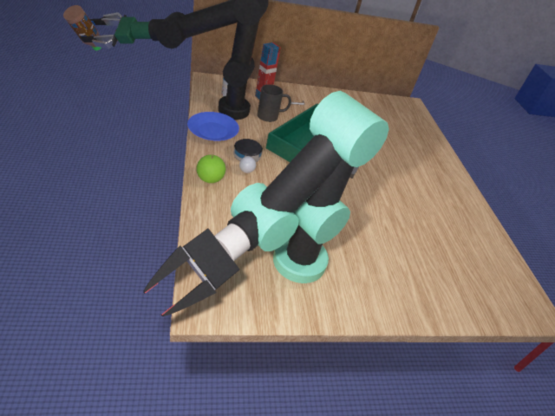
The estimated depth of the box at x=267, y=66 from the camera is 148 centimeters.
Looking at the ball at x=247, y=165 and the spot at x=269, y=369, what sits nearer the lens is the ball at x=247, y=165.
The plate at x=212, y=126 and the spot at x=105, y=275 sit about 86 centimeters from each other.
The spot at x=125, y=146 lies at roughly 246 centimeters from the camera.
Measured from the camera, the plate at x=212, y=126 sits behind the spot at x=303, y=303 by 43 centimeters.
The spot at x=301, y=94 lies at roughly 167 centimeters from the camera.
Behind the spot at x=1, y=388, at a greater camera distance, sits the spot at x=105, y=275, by 39 centimeters.
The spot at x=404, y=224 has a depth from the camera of 122 centimeters.
